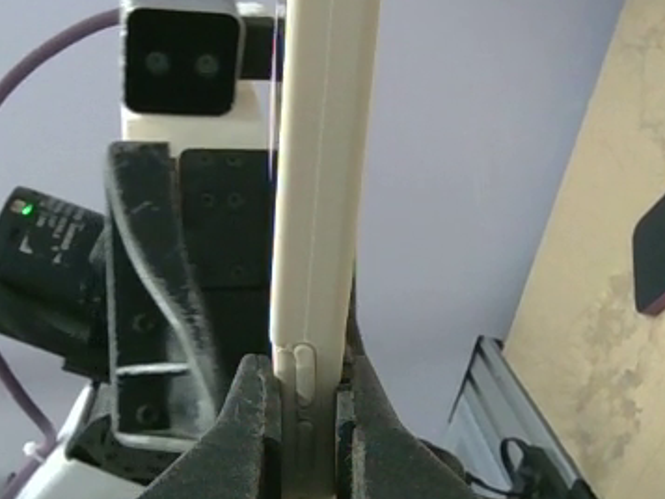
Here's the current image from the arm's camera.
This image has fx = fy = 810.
- What's the distance to the spot at pixel (131, 116) from the camera position?
- 301 mm from the camera.
- Identify the one closer to the camera: the spot at pixel (498, 75) or the spot at pixel (144, 66).
- The spot at pixel (144, 66), it seems.
- Depth reading at the spot at pixel (254, 457)?
- That's 94 mm.
- Depth estimate for the spot at pixel (535, 229), please.
- Maybe 756 mm.
